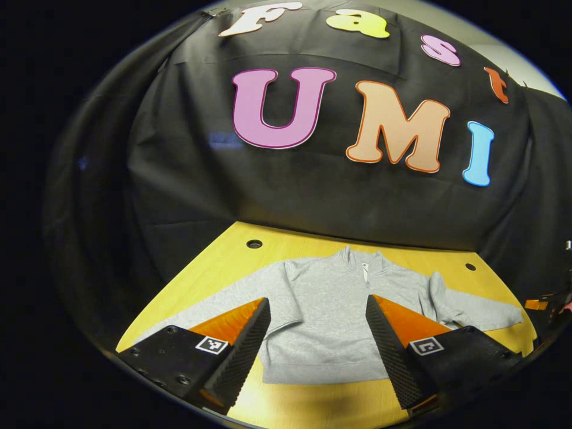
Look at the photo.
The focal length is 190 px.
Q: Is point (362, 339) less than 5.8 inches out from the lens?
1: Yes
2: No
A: 2: No
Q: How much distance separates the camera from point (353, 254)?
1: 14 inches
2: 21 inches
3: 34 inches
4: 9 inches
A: 2: 21 inches
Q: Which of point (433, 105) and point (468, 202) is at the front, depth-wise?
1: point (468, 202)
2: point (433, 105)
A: 2: point (433, 105)
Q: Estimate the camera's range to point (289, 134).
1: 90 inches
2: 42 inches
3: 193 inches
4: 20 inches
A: 4: 20 inches
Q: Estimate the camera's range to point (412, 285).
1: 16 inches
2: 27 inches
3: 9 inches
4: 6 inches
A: 1: 16 inches
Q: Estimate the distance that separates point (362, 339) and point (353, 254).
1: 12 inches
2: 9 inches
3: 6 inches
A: 1: 12 inches
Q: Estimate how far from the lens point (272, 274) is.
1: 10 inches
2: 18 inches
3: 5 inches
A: 2: 18 inches
